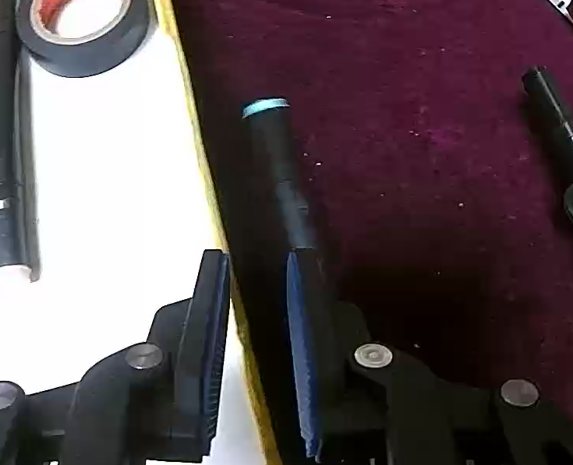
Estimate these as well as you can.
camera depth of pixel column 454, row 301 (centimetres) = 18.3
Euclidean pixel column 59, row 88–the light-blue cap at column 279, row 166 (centimetres) = 9.8
